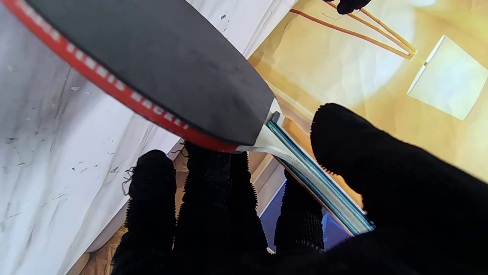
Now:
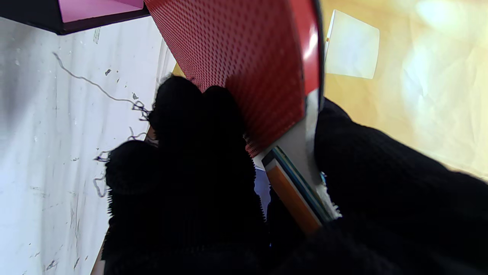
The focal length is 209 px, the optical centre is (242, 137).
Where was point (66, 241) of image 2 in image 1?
[131, 156]
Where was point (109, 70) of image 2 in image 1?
[224, 15]
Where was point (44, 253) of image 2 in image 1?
[115, 157]
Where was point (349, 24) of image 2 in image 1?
[454, 55]
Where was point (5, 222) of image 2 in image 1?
[108, 110]
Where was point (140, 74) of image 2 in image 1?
[239, 33]
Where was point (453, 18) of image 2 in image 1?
out of view
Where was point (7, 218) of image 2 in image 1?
[111, 108]
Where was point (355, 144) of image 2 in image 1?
on the gripper
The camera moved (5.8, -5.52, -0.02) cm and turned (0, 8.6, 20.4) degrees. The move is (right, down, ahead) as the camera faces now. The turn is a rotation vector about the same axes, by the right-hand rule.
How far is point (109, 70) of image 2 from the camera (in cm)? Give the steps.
In image 1: (224, 15)
Lens distortion: small
Without the rotation = (224, 15) rotated by (0, -8.6, -20.4) degrees = (149, 30)
Shift in x = 149 − 109 = 40 px
Pixels from centre = 149 − 242 = -93 px
Depth = (focal length × move right − pixels from centre × move ahead) / shift = (209 × 5.8 − (-93) × (-0.02)) / 40 = (1212.2 − 1.86) / 40 = 1210.34 / 40 = 30.3 cm
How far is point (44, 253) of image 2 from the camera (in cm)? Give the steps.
In image 1: (115, 157)
Lens distortion: too large to triangulate
Depth ≈ 26.5 cm
